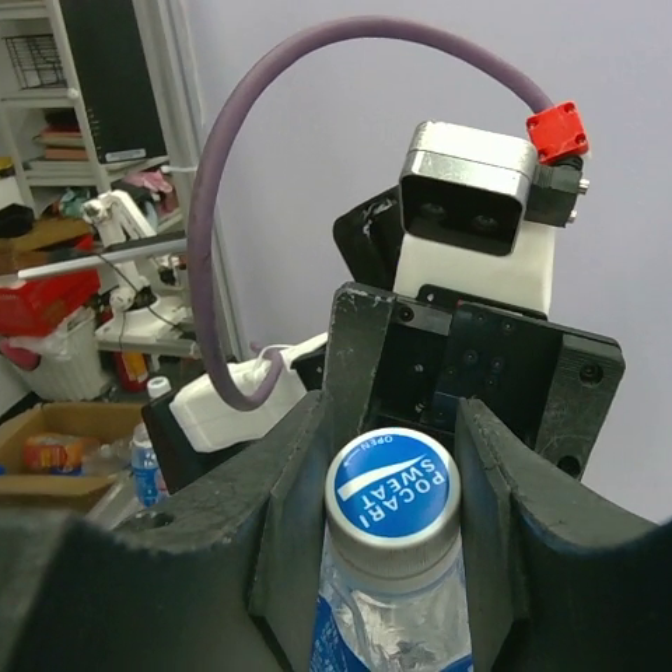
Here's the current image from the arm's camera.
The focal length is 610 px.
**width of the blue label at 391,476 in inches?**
0.9

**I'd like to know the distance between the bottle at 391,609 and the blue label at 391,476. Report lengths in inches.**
1.2

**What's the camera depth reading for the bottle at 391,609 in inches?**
5.2

